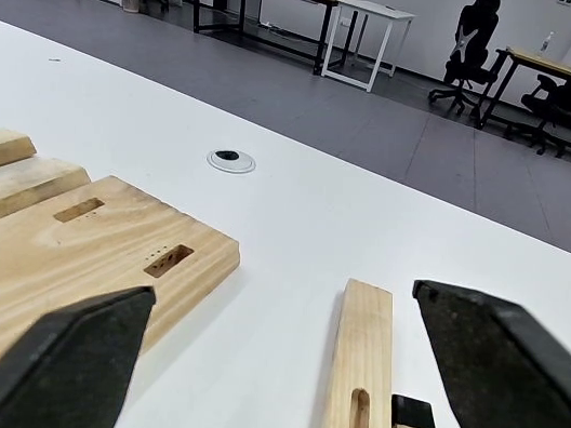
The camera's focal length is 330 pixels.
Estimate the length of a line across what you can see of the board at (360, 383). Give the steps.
Real size ≈ 3.5 cm
Opposite edges: (329, 383), (390, 384)
Size in the image = √((390 - 329)² + (384 - 383)²) = 61 px
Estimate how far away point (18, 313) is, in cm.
17.2
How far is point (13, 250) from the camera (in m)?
0.200
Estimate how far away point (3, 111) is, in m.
0.357
